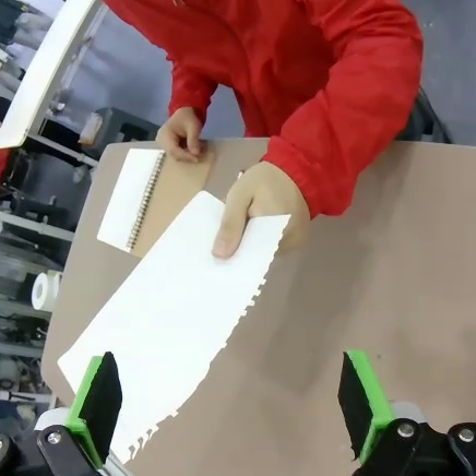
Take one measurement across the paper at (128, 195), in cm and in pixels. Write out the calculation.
True size ~ 20.7 cm
Opposite edges: (112, 244), (145, 149)
Apparent size = sqrt((145 - 112)**2 + (244 - 149)**2) = 101 px
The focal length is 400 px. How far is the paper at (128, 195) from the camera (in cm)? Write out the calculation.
Depth = focal length * true size / apparent size = 400 * 20.7 / 101 = 82.0 cm
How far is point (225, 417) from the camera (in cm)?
51.0
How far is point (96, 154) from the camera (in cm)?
205.2
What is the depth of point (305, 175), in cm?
35.2
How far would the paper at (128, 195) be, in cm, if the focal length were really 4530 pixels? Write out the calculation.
Depth = focal length * true size / apparent size = 4530 * 20.7 / 101 = 928.4 cm
